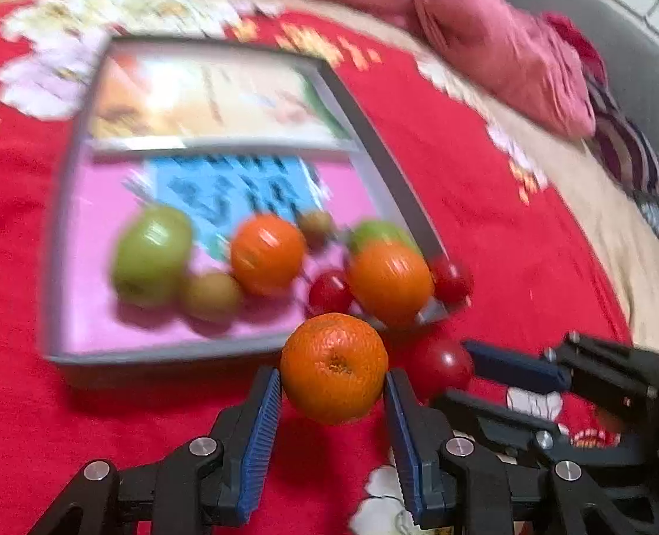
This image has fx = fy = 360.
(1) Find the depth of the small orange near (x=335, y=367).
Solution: 11.1 cm
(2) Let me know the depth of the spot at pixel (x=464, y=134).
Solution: 40.6 cm
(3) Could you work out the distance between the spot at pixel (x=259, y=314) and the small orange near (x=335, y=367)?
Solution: 8.5 cm
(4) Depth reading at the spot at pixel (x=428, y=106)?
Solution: 40.9 cm
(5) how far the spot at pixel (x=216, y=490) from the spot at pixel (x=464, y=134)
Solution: 44.4 cm
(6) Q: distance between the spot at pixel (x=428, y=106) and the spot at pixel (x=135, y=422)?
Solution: 43.7 cm
